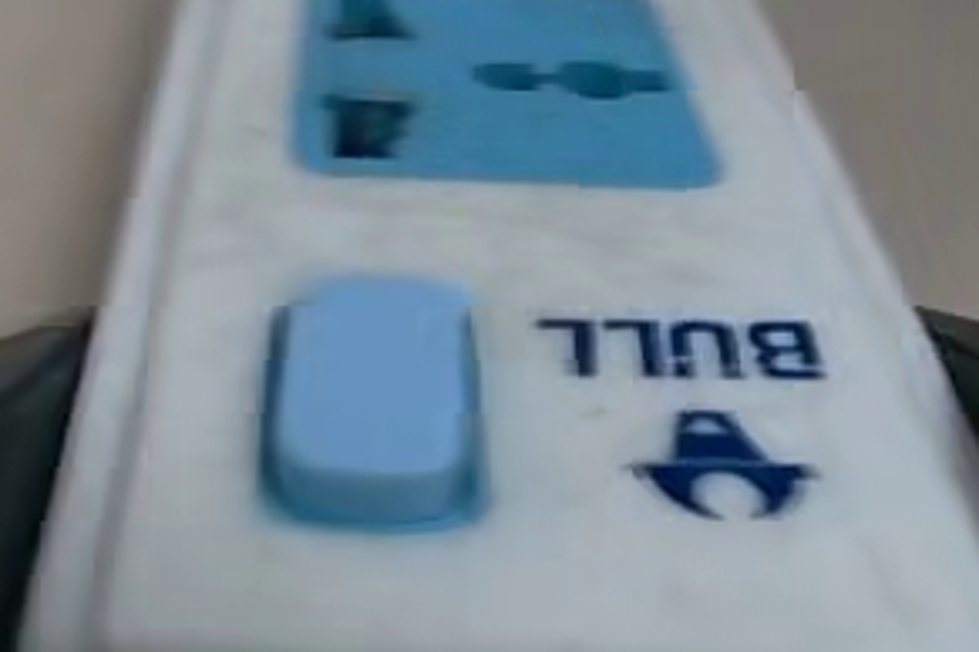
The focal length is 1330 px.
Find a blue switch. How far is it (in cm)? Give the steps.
Position in the image: (371, 401)
Endpoints: (267, 404), (476, 404)
Size in pixels = 476 - 267 = 209 px
Actual size ≈ 1.2 cm
Depth = focal length · actual size / size in pixels = 1330 · 1.2 / 209 = 7.6 cm
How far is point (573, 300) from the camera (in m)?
0.091
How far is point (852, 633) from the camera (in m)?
0.070
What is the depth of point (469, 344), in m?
0.085
